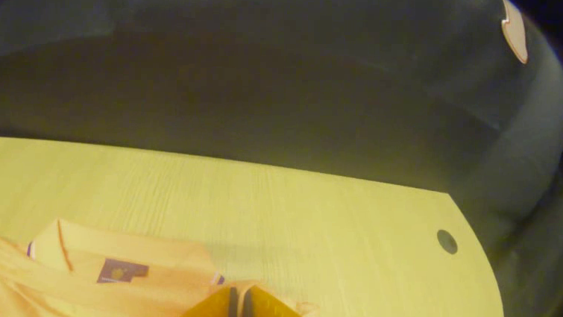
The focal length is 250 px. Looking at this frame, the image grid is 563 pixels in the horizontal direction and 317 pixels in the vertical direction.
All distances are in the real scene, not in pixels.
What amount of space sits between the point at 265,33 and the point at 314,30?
4.8 cm

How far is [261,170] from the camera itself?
12.36 inches

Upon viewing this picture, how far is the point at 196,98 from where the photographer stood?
23.7 centimetres

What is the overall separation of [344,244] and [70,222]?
0.29 meters

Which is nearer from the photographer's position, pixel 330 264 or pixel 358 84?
pixel 330 264

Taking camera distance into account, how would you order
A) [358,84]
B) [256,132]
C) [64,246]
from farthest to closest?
[256,132] → [358,84] → [64,246]

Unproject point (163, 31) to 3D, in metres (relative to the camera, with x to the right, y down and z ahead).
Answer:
(-0.102, -0.143, 0.178)

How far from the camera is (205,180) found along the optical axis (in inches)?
10.43

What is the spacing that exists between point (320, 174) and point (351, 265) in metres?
0.16

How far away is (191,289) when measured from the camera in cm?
14.7

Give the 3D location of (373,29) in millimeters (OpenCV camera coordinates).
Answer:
(104, -156, 204)

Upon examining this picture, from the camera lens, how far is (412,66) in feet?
0.77

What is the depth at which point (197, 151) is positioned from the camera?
0.952ft

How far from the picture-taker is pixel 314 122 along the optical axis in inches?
11.14

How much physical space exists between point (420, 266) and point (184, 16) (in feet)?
1.34

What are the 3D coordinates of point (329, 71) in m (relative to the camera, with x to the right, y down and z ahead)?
(0.055, -0.105, 0.237)

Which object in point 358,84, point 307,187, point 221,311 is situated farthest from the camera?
point 307,187

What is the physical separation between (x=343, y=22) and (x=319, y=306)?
0.984 ft

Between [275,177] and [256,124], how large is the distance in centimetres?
8.4

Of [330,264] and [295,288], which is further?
[330,264]

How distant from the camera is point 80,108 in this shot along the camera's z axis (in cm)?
20.5

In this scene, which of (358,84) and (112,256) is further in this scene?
(358,84)

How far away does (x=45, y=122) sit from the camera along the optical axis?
196 millimetres
